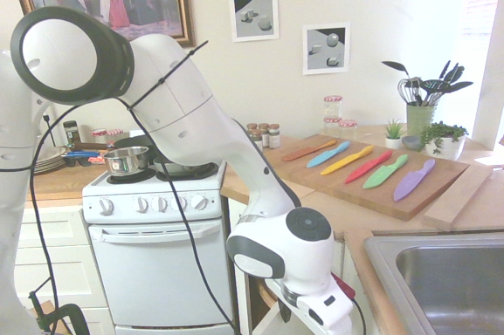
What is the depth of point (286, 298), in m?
0.610
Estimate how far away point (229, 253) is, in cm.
58.0
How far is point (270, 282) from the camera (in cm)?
71.0
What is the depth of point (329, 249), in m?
0.521
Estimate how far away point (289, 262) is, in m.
0.540
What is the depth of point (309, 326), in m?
0.640
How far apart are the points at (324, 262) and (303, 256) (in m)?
0.037
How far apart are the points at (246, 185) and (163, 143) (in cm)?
21.1
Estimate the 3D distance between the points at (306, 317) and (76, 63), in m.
0.553
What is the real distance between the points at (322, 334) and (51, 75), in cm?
57.2
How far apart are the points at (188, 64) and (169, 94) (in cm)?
4.9
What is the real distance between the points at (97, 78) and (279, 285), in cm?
50.8
